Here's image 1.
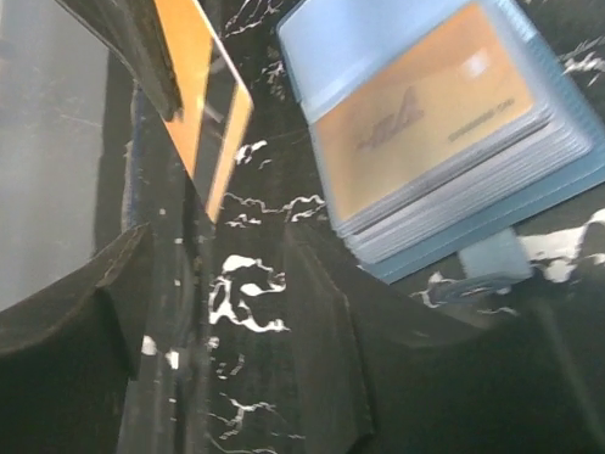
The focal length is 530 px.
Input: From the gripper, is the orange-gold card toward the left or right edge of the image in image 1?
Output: right
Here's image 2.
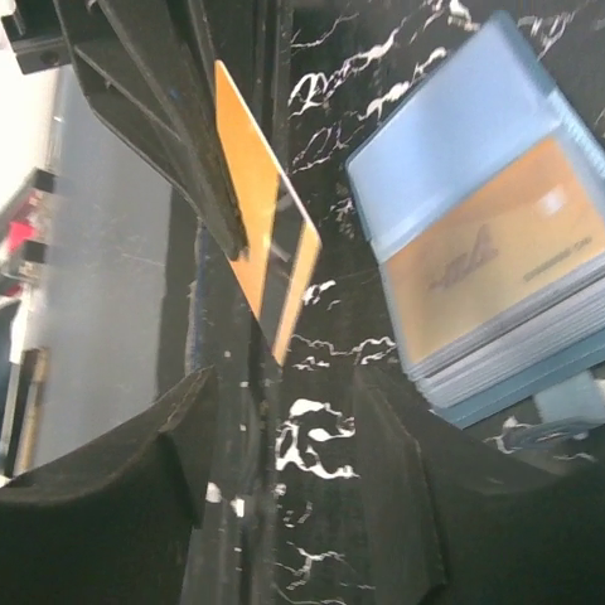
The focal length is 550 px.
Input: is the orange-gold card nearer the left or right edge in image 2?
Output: right
